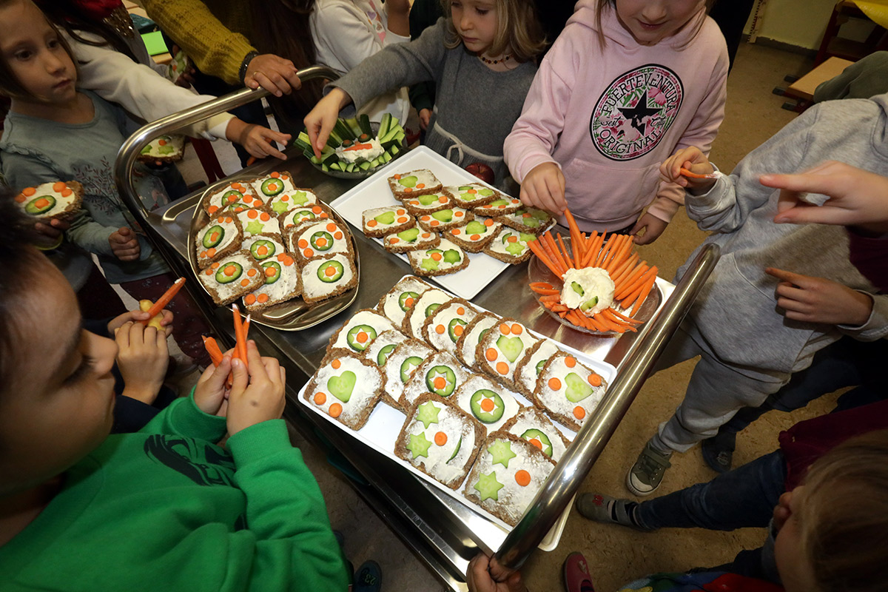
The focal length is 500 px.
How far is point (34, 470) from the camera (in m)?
0.46
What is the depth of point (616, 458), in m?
1.37
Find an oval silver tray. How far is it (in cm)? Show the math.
Position in the image: (288, 308)
Edge pixels: (192, 217), (334, 314)
Span in the image = sqrt((334 - 192)^2 + (314 - 217)^2) = 172 px
True span ≈ 29.5 cm
Distance from the camera = focal length * true span / span in the image = 500 * 29.5 / 172 = 85.8 cm
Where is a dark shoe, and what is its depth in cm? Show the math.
Position in the image: (647, 471)
Edge pixels: (634, 493), (658, 452)
Span in the image = sqrt((658 - 634)^2 + (493 - 452)^2) = 48 px
True span ≈ 12.1 cm
Distance from the camera = focal length * true span / span in the image = 500 * 12.1 / 48 = 126.0 cm
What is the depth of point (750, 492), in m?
0.90
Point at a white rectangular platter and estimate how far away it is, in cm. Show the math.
Position in the image: (394, 421)
Edge pixels: (306, 408), (573, 431)
Span in the image = sqrt((573 - 306)^2 + (431 - 408)^2) = 268 px
True span ≈ 39.8 cm
Distance from the camera = focal length * true span / span in the image = 500 * 39.8 / 268 = 74.3 cm
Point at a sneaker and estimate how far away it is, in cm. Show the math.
Position in the image: (609, 510)
Edge pixels: (576, 501), (653, 529)
Span in the image = sqrt((653 - 576)^2 + (529 - 501)^2) = 82 px
True span ≈ 20.0 cm
Distance from the camera = focal length * true span / span in the image = 500 * 20.0 / 82 = 122.0 cm
